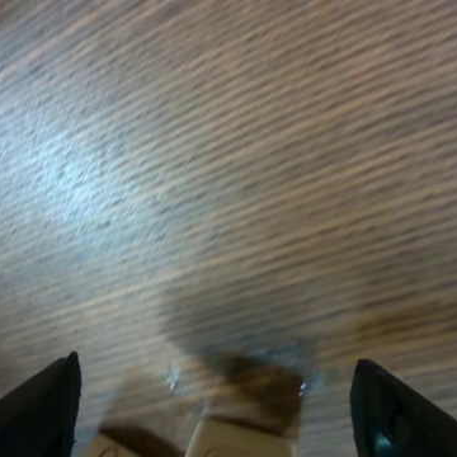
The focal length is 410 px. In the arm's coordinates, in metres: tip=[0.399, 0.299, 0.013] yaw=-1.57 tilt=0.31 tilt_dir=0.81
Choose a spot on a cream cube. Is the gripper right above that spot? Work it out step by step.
Cream cube: pixel (245, 437)
Going straight down, the gripper lands at: (233, 335)
Error right in the image ≈ 0.005 m
Error up in the image ≈ -0.030 m
Image right, in the arm's axes = (cos(yaw), sin(yaw)) = (cos(-1.57), sin(-1.57)) = (0.001, -1.000)
Image up, in the arm's axes = (-sin(yaw), cos(yaw)) = (1.000, 0.001)
Move = error right × image right + error up × image up = 0.005 × (0.001, -1.000) + (-0.030) × (1.000, 0.001) = (-0.030, -0.005) m
Target = tip + move = (0.399, 0.299) + (-0.030, -0.005) = (0.369, 0.294) m
Distance to move = √((-0.030)² + (-0.005)²) = 0.030 m
Lined up (within 0.02 m)? 0.030 ≥ 0.02, so no
